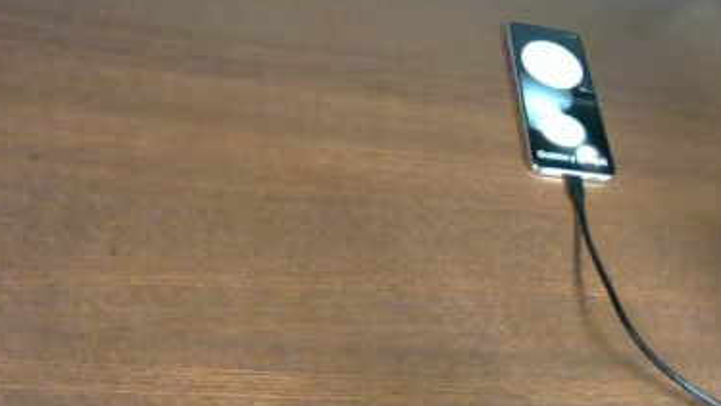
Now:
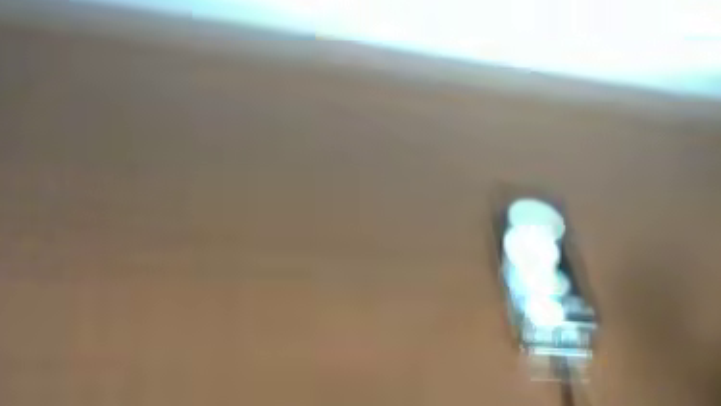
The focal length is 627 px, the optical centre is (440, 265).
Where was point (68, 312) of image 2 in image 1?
[48, 107]
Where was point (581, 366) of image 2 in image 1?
[595, 188]
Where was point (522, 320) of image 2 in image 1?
[535, 139]
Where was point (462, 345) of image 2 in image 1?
[472, 161]
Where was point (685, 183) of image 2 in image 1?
[717, 7]
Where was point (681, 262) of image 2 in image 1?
[706, 90]
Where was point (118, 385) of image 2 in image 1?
[108, 184]
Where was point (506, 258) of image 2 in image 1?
[521, 74]
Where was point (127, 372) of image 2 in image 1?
[117, 171]
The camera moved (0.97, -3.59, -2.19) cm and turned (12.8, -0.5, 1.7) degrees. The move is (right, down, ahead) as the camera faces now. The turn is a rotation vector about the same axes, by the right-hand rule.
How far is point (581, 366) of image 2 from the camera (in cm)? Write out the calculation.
Match in image 1: (595, 188)
Lens distortion: small
Without the rotation = (595, 188) rotated by (-12.8, 0.5, -1.7) degrees = (600, 324)
Parallax in y = 324 - 366 = -42 px
Pixels from centre = 324 - 265 = 59 px
Depth = (focal length * move down - pixels from centre * move ahead) / parallax = (627 * (-3.59) - 59 * (-2.19)) / (-42) = (-2250.93 - (-129.21)) / (-42) = -2121.72 / (-42) = 50.5 cm
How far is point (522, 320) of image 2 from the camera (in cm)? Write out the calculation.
Match in image 1: (535, 139)
Lens distortion: small
Without the rotation = (535, 139) rotated by (-12.8, 0.5, -1.7) degrees = (537, 278)
Parallax in y = 278 - 320 = -42 px
Pixels from centre = 278 - 265 = 13 px
Depth = (focal length * move down - pixels from centre * move ahead) / parallax = (627 * (-3.59) - 13 * (-2.19)) / (-42) = (-2250.93 - (-28.47)) / (-42) = -2222.46 / (-42) = 52.9 cm
